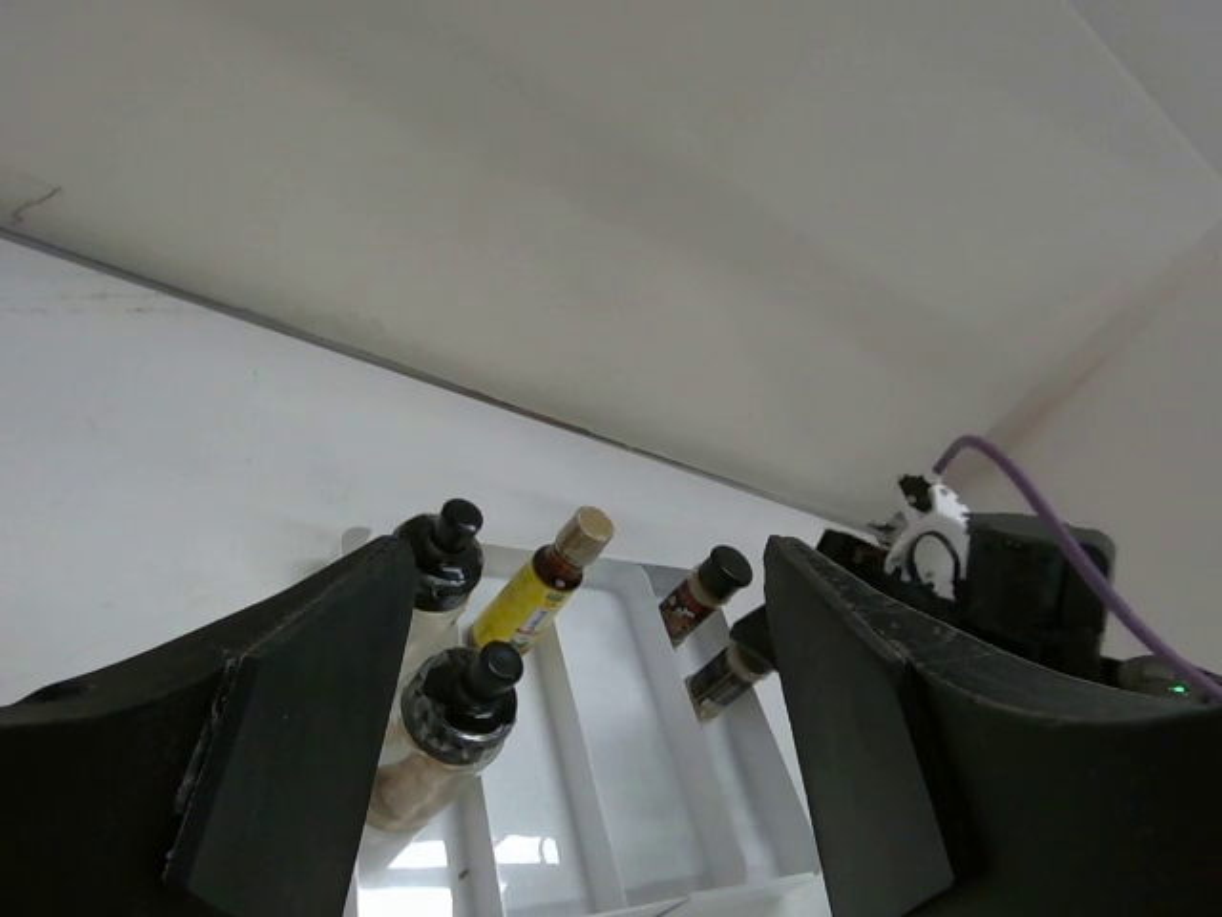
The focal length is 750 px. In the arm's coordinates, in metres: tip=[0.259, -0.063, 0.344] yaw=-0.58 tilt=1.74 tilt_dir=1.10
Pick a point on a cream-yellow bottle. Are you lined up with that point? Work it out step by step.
Cream-yellow bottle: pixel (541, 587)
Spot straight below the gripper: below the picture
Offset right in the picture: about 0.097 m
Offset up in the picture: about 0.220 m
Picture right, in the arm's axes = (cos(yaw), sin(yaw)) = (cos(-0.58), sin(-0.58)) = (0.836, -0.548)
Picture up, in the arm's axes = (-sin(yaw), cos(yaw)) = (0.548, 0.836)
Move = offset right * picture right + offset up * picture up = 0.097 * (0.836, -0.548) + 0.220 * (0.548, 0.836) = (0.202, 0.131) m
New position = tip + move = (0.259, -0.063) + (0.202, 0.131) = (0.461, 0.068) m
Distance to move = sqrt(0.202^2 + 0.131^2) = 0.241 m
Lined up (within 0.02 m)? 0.241 >= 0.02, so no
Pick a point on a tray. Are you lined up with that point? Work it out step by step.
Tray: pixel (617, 807)
Spot straight below the gripper: below the picture
Offset right in the picture: about 0.216 m
Offset up in the picture: about 0.147 m
Picture right, in the arm's axes = (cos(yaw), sin(yaw)) = (cos(-0.58), sin(-0.58)) = (0.836, -0.548)
Picture up, in the arm's axes = (-sin(yaw), cos(yaw)) = (0.548, 0.836)
Move = offset right * picture right + offset up * picture up = 0.216 * (0.836, -0.548) + 0.147 * (0.548, 0.836) = (0.261, 0.005) m
New position = tip + move = (0.259, -0.063) + (0.261, 0.005) = (0.520, -0.058) m
Distance to move = sqrt(0.261^2 + 0.005^2) = 0.261 m
Lined up (within 0.02 m)? 0.261 >= 0.02, so no
